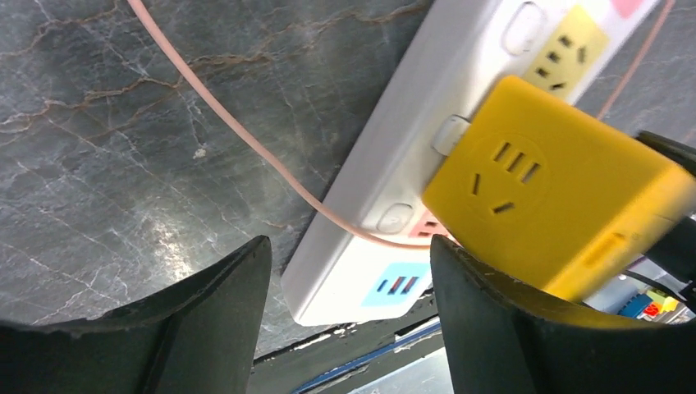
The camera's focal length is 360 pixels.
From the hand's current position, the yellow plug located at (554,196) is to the right.
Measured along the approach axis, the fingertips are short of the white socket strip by 33 millimetres.
